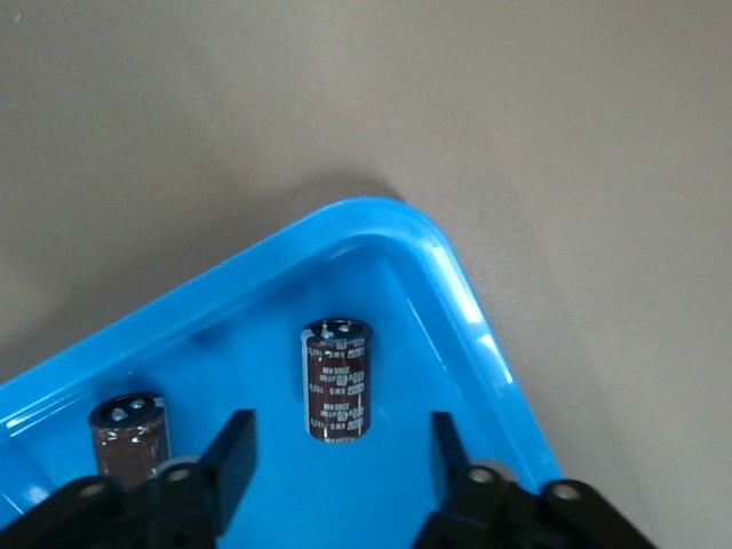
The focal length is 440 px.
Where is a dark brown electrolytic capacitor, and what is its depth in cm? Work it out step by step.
Position in the image: (336, 343)
Edges: (336, 319), (336, 442)
Apparent size = 442 - 319 = 123 px
True size ≈ 4.9 cm
Depth = focal length * true size / apparent size = 440 * 4.9 / 123 = 17.5 cm
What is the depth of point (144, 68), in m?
0.169
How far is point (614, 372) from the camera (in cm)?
22.2
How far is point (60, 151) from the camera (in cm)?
17.4
